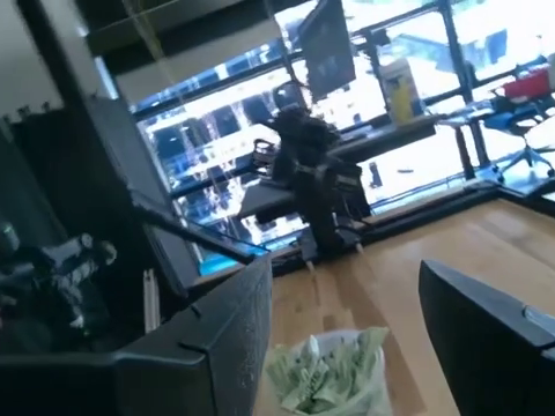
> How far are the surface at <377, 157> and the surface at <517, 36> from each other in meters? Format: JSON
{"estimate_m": 2.44}
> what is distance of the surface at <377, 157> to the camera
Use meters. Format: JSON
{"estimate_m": 1.19}
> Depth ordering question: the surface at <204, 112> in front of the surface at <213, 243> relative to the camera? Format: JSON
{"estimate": false}
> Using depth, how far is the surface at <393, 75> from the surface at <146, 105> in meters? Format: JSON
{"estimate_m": 2.52}
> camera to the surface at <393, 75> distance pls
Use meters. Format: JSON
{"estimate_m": 1.21}
